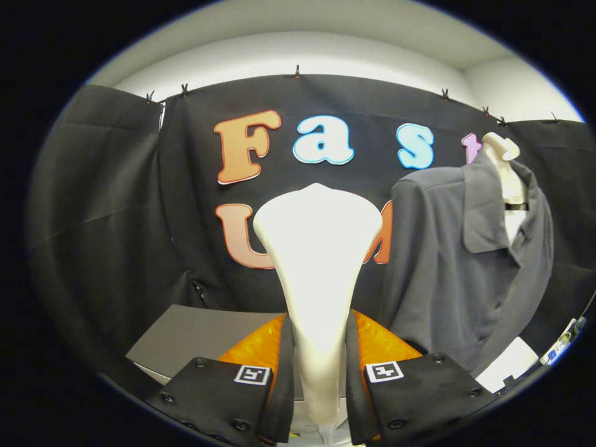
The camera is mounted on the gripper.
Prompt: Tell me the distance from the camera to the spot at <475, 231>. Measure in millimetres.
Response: 197 millimeters.

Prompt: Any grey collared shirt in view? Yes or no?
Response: Yes.

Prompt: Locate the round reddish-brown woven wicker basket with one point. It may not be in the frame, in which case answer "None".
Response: None

